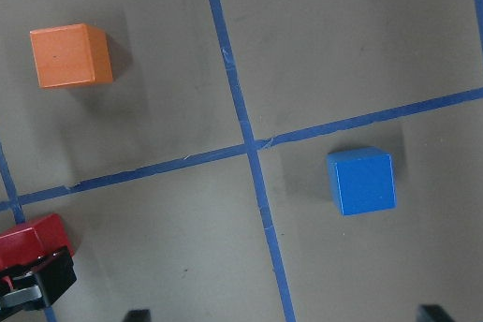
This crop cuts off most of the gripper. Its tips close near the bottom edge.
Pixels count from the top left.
Query: Looking at this frame, how far are the fingertips from the red block at (39, 237)? In cm, please. Digits only.
Result: 31.6
Query: In this picture, the blue block at (360, 173) is left of the gripper or right?
Result: right
Query: How far should I advance the hand so its fingertips are level with the blue block at (360, 173)? In cm, please. Digits only.
Result: 22.1
